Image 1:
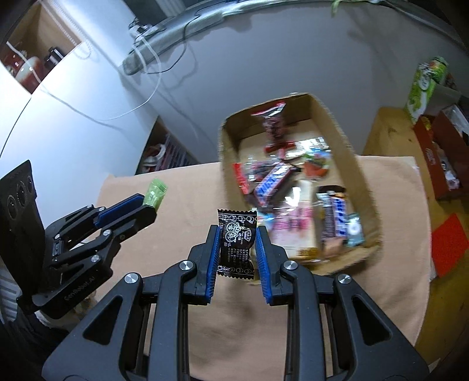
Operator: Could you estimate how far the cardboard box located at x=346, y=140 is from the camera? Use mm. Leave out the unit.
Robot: 201
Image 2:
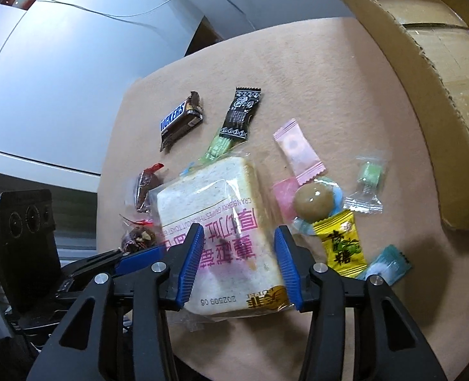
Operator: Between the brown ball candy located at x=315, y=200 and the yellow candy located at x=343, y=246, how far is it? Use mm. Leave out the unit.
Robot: 35
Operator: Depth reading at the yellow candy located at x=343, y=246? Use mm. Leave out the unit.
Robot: 105
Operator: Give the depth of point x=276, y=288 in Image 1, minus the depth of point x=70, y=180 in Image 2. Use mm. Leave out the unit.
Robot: -252
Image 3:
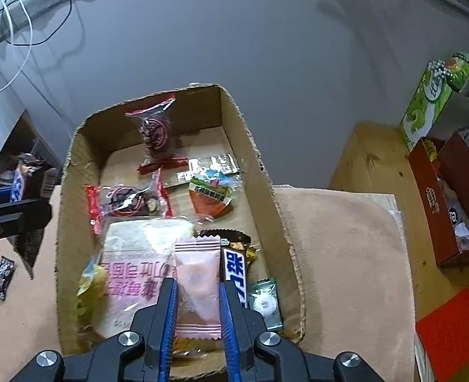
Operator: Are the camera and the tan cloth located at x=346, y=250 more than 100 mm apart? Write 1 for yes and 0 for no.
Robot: 1
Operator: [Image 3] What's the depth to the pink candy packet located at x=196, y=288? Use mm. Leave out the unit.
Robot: 117
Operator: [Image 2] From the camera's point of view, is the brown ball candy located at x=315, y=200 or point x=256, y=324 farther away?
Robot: point x=256, y=324
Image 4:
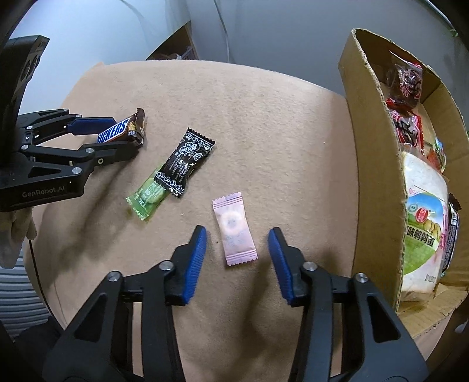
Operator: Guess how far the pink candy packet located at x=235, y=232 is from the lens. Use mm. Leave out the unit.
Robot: 121
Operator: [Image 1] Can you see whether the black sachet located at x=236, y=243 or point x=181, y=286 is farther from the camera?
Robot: black sachet located at x=236, y=243
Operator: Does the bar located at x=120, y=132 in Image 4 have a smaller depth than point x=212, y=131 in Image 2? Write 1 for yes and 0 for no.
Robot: 1
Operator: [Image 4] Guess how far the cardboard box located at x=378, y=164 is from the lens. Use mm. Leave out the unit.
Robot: 87
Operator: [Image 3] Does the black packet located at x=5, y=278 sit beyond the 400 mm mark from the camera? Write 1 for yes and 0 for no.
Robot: 0
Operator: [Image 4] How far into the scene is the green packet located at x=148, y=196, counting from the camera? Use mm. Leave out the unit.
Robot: 132
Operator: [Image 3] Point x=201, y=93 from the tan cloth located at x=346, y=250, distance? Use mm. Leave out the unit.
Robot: 216
